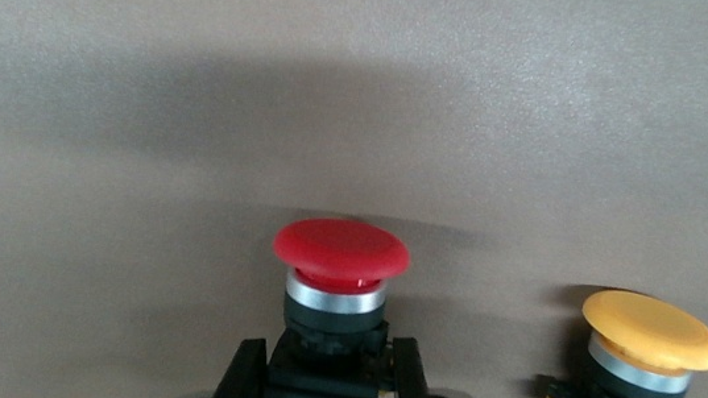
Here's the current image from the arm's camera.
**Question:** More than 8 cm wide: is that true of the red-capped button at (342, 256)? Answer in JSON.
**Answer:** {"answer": false}

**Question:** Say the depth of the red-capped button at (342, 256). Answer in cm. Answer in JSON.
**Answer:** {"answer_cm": 13.5}

